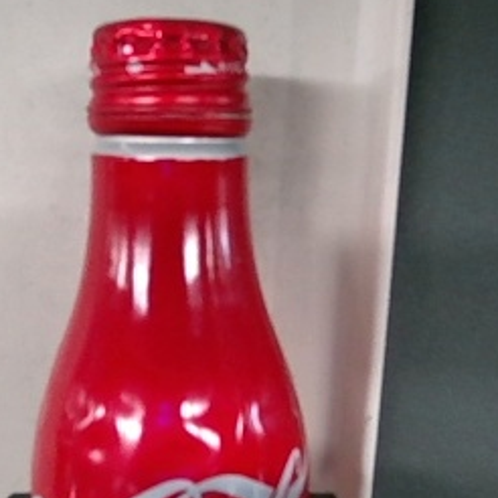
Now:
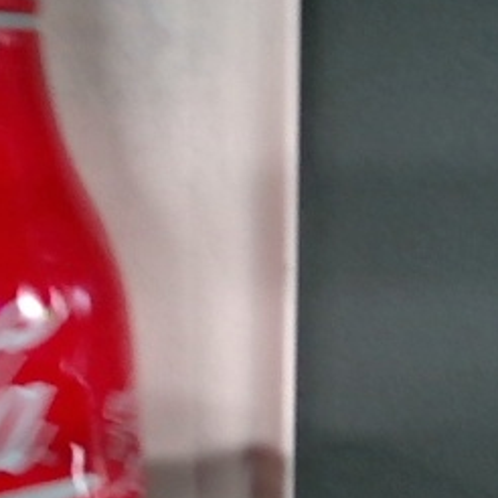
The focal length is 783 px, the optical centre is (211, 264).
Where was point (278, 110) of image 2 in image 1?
[368, 247]
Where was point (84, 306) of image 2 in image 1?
moved
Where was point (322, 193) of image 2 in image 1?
[408, 335]
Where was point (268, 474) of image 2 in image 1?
out of view
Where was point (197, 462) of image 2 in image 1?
out of view
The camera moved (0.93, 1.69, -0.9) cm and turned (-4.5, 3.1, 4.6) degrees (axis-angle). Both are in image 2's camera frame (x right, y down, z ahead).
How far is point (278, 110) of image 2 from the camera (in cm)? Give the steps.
Same point in image 1: (368, 247)
Lens distortion: small
With the camera's turn undone = (368, 247) rotated by (4.5, -3.1, -4.6) degrees = (321, 175)
Shift in y = 175 − 110 = 65 px
Pixels from centre = 175 − 264 = -89 px
Depth = (focal length × move down − pixels from centre × move ahead) ÷ shift = (783 × 1.69 − (-89) × (-0.9)) ÷ 65 = (1323.27 − 80.1) ÷ 65 = 1243.17 ÷ 65 = 19.1 cm
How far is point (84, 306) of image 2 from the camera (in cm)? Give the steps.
Same point in image 1: it moved, so can't triangulate
Depth by eye ≈ 14.6 cm
